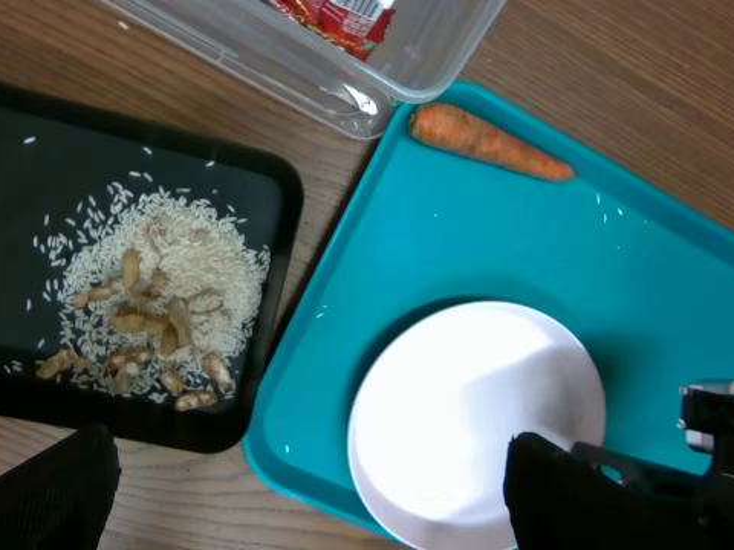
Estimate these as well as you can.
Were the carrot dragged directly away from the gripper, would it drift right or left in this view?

right

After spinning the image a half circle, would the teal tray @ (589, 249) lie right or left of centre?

left

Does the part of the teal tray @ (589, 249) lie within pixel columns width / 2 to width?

yes

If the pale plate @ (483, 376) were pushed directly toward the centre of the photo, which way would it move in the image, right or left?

left

